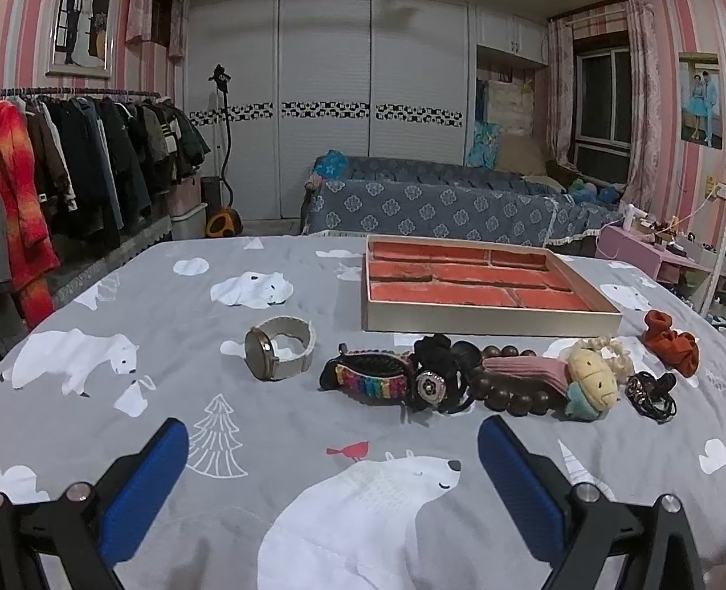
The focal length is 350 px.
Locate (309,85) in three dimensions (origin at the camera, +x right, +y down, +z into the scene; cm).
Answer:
(-48.3, -210.8, 303.6)

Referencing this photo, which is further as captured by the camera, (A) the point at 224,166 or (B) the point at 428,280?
(A) the point at 224,166

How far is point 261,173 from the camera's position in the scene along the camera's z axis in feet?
11.068

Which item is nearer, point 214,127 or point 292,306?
point 292,306

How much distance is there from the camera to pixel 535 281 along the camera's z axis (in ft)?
1.679

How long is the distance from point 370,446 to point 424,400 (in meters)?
0.052

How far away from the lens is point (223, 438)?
0.221 m

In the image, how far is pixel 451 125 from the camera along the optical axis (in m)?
3.295

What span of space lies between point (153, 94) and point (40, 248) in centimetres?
184.0

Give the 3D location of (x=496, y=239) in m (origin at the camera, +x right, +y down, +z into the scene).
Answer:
(0.698, -0.292, 1.725)

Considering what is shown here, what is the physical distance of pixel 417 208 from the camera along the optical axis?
163.8 centimetres

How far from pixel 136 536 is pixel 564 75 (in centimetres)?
397.3

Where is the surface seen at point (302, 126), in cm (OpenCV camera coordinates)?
(-57.2, -171.1, 322.0)

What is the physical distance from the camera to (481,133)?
333.3cm

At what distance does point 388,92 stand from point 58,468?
3703 millimetres

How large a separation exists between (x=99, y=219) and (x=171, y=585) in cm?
179.2

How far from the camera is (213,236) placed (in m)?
3.053

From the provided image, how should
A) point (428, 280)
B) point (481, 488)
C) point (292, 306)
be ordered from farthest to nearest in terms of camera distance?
point (428, 280) > point (292, 306) > point (481, 488)

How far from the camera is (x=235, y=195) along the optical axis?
3.431 metres

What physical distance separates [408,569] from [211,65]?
13.047 ft

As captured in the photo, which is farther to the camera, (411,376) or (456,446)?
(411,376)

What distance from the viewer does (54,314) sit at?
1.076 ft

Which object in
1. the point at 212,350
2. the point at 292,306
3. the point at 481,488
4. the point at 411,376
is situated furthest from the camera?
the point at 292,306
